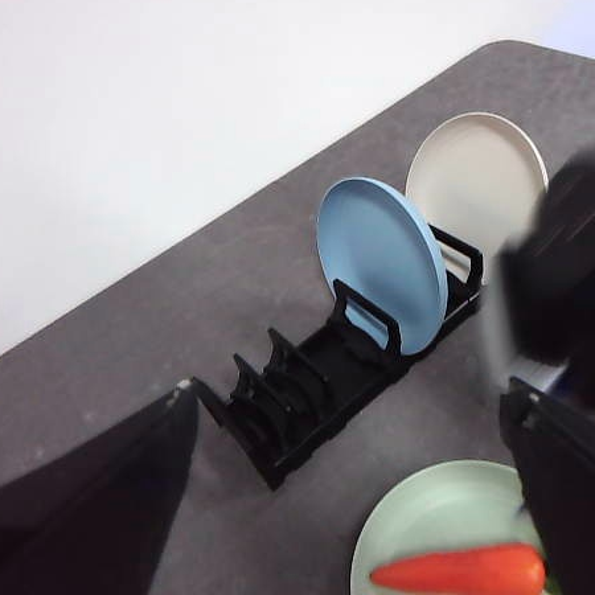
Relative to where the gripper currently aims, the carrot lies 0.089 metres to the right and 0.326 metres down.
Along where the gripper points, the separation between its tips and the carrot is 0.262 metres.
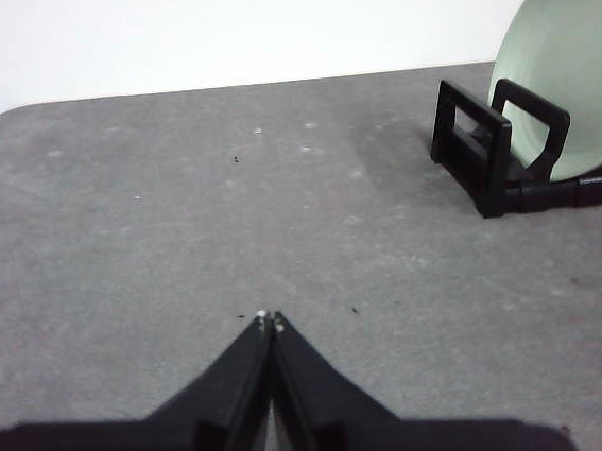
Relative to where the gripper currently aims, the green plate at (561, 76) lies 0.258 metres to the right and 0.050 metres up.
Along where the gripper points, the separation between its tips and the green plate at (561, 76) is 0.336 metres.
